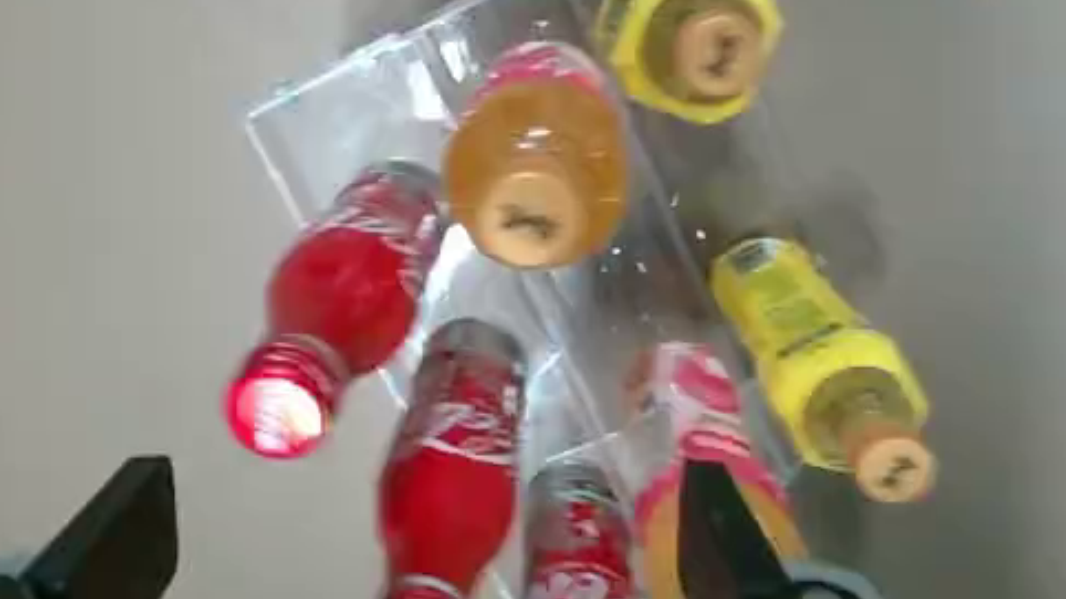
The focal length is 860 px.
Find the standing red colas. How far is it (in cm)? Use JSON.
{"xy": [450, 474], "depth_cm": 29.3}
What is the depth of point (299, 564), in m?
0.636
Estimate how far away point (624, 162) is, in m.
0.301
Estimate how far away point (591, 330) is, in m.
0.568
